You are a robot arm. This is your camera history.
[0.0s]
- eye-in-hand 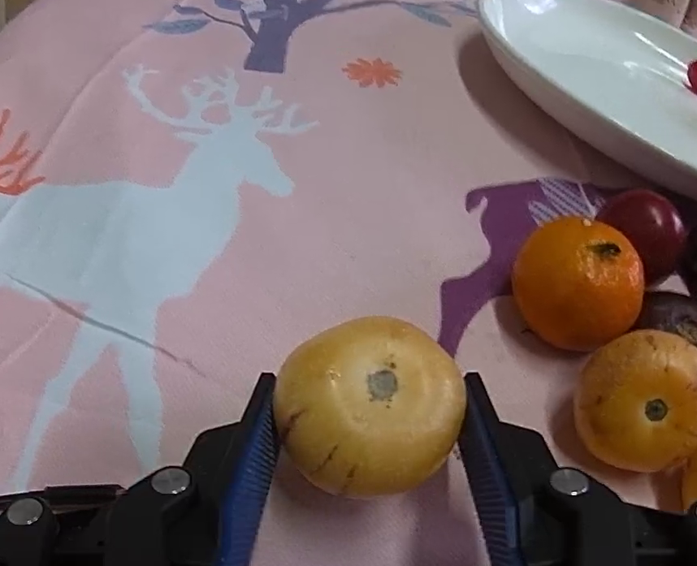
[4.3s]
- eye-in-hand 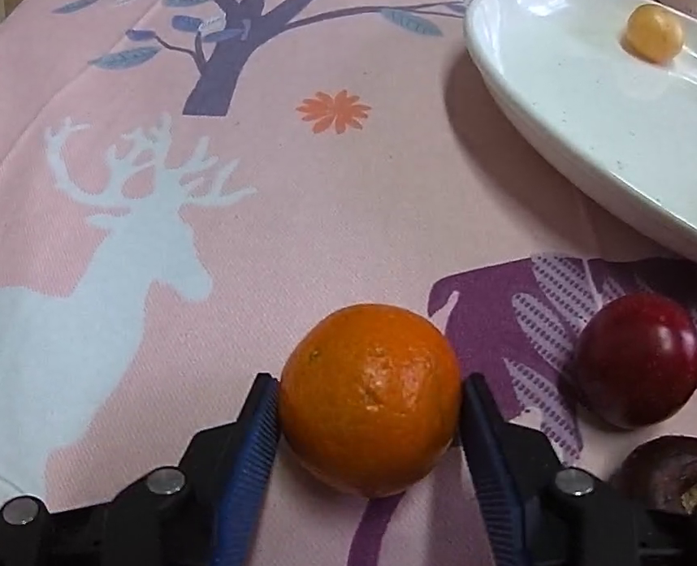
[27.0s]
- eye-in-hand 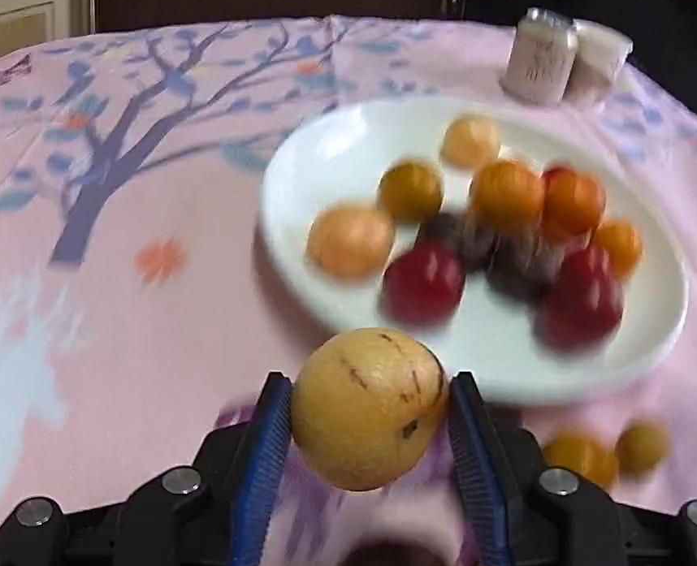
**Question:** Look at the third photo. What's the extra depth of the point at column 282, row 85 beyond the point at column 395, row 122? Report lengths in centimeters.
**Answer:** 8.2

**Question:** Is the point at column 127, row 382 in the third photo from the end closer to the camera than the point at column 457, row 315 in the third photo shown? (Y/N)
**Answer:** Y.

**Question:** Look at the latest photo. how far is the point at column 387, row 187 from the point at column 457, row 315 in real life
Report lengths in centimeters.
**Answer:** 8.5

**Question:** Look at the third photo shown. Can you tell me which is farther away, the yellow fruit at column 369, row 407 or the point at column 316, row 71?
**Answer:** point at column 316, row 71

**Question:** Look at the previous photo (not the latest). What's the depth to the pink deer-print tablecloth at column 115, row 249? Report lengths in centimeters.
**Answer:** 16.7

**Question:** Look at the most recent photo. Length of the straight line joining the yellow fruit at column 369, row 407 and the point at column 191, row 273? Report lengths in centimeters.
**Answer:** 18.5

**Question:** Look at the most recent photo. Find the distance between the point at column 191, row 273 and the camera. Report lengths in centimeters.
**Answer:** 26.4

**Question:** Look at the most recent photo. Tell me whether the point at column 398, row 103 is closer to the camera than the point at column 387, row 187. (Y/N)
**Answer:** N.

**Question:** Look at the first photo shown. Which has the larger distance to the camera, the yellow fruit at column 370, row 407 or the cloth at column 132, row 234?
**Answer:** cloth

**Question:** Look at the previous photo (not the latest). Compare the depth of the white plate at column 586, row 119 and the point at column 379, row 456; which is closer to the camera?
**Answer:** point at column 379, row 456

